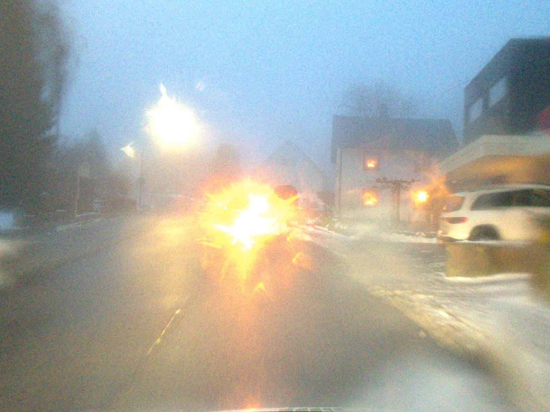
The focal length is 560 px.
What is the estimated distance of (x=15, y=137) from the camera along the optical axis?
92.3 feet

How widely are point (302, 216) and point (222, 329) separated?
28.0m

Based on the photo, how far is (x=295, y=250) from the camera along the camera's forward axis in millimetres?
18119

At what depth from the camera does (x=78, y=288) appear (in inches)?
393

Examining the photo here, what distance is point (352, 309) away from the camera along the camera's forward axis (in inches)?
320

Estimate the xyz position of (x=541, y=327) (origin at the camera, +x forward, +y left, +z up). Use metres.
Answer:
(6.71, -3.27, -1.43)

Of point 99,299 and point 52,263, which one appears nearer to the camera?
point 99,299

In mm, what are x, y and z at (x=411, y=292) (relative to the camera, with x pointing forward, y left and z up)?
(9562, -2380, -1428)

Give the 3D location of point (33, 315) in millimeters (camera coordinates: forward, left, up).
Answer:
(7848, 3350, -1450)

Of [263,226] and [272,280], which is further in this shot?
[263,226]

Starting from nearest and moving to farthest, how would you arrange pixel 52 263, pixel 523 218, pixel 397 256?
1. pixel 523 218
2. pixel 52 263
3. pixel 397 256

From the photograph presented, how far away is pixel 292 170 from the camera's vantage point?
73.4 m

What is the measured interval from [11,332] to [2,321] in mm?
828

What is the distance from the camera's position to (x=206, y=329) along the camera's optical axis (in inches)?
277

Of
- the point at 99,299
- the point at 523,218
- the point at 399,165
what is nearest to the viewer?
the point at 99,299

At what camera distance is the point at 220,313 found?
788 cm

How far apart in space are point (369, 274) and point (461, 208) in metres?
2.89

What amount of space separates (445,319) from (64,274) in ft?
27.2

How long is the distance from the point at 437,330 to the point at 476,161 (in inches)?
380

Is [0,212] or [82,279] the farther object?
[0,212]

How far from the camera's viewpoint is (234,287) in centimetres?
1037

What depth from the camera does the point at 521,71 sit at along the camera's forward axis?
15.2 meters

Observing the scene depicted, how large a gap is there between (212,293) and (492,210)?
6977 millimetres
